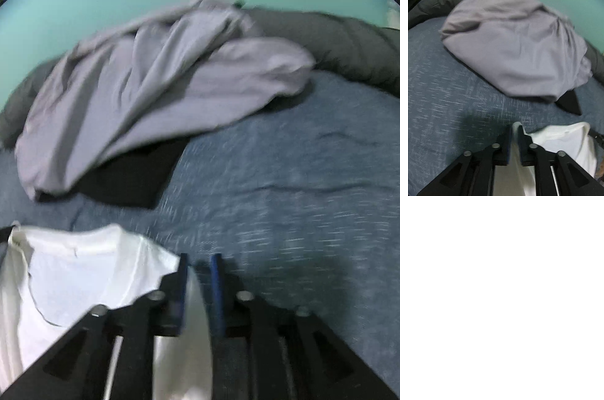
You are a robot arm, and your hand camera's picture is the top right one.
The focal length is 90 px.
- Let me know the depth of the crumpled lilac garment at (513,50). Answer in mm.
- 152 mm.
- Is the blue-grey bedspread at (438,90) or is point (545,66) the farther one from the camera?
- Point (545,66).
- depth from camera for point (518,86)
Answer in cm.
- 16.6 cm.
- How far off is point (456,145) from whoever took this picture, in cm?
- 11.7 cm.
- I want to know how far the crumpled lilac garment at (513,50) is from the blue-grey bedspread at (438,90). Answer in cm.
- 15.9 cm.
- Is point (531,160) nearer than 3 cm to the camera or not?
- No.
